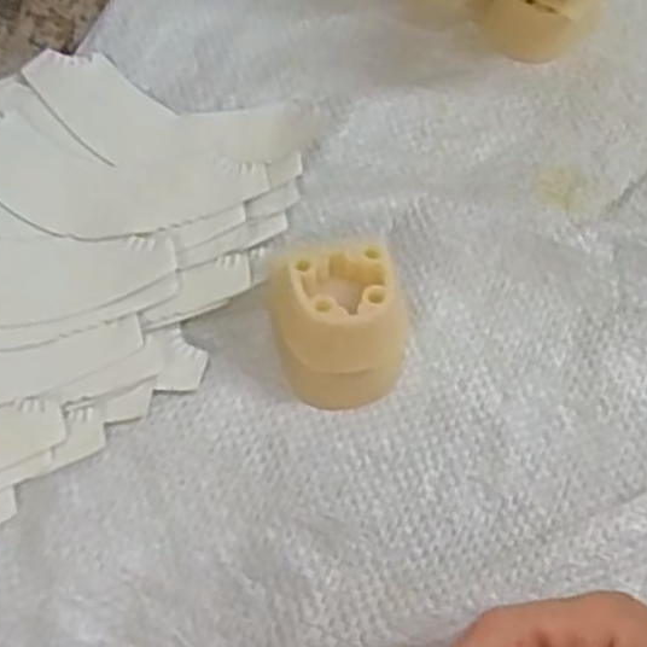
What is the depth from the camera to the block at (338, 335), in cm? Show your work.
Opposite edges: (338, 240), (338, 409)
Real span parallel to the image plane ≈ 5.2 cm
Apparent span = 409 - 240 = 169 px
Focal length ≈ 860 px
Depth = focal length × real span / apparent span = 860 × 5.2 / 169 = 26.5 cm
